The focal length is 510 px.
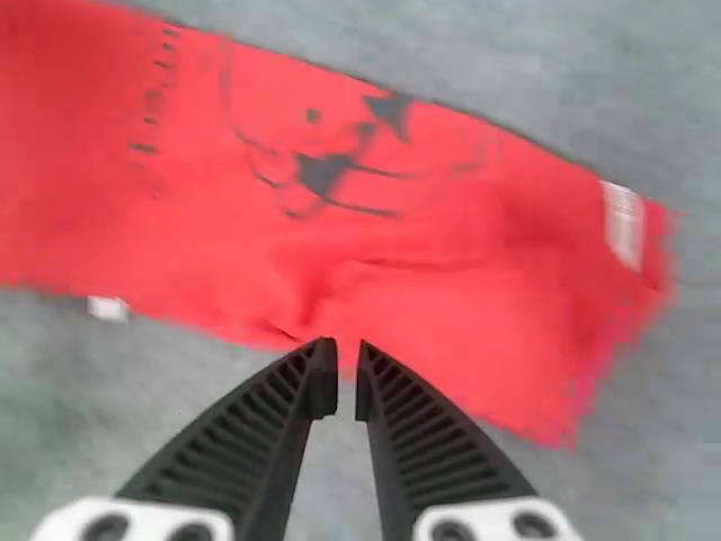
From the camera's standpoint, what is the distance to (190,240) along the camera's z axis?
257 mm

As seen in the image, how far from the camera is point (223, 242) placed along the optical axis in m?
0.257

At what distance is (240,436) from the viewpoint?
9.5cm

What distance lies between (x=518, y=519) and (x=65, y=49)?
11.47 inches

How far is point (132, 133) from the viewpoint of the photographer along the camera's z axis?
256mm

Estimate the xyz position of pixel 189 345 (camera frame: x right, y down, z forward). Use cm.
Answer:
(-9.2, 3.8, 25.9)

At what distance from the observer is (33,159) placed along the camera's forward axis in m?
0.257

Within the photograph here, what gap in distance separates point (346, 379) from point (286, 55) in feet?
0.547

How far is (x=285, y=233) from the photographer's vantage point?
0.845 ft

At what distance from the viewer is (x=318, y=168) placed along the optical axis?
0.844 ft

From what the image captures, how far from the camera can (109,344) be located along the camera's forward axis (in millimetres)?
259

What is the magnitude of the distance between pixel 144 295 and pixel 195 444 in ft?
0.617

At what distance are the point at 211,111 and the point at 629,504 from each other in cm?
29.1

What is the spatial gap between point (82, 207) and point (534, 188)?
228 mm

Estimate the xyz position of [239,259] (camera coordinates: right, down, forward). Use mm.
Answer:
(-67, -6, 258)

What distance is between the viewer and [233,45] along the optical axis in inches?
10.11

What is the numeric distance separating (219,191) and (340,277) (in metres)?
0.075

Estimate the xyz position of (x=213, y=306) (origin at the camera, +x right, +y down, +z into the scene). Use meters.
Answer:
(-0.080, 0.018, 0.259)
